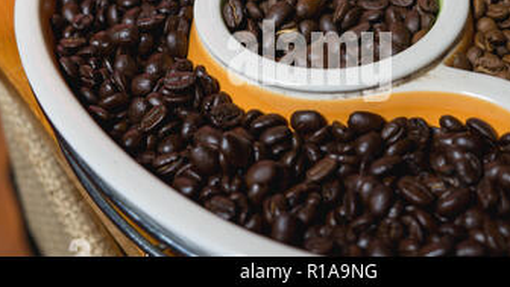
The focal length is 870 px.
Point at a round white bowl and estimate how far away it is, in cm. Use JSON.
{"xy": [349, 75], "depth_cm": 32.7}
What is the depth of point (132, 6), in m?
0.374
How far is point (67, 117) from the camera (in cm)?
31.8
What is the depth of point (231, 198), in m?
0.304
